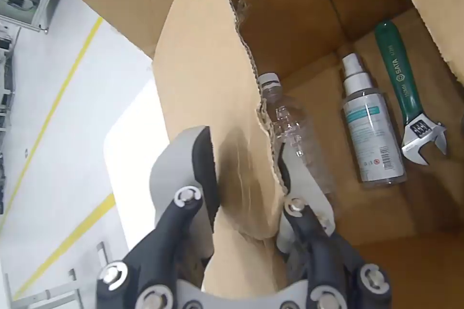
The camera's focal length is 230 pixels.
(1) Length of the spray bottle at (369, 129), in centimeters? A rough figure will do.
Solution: approximately 14 centimeters
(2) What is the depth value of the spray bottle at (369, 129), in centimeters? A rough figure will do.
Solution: approximately 22 centimeters
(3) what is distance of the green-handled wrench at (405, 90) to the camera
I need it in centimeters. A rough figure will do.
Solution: approximately 22 centimeters
